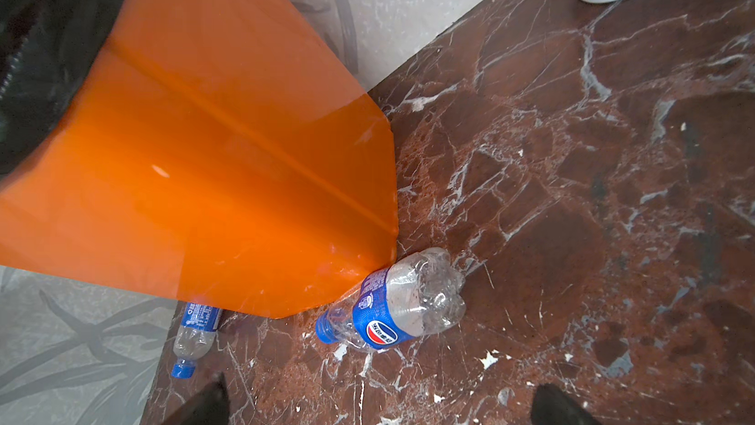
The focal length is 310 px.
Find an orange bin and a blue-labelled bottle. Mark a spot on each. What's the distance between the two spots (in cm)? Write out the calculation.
Orange bin: at (205, 185), depth ≈ 18.7 cm
Blue-labelled bottle: at (196, 333), depth ≈ 48.4 cm
Gap in the image plane ≈ 25.7 cm
Depth gap = 48.4 - 18.7 = 29.7 cm
Straight-line distance = √(gap in the image plane² + depth gap²) = √(25.7² + 29.7²) = 39.3 cm
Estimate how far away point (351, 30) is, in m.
0.454
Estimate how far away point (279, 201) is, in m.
0.221
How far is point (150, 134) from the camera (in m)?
0.164
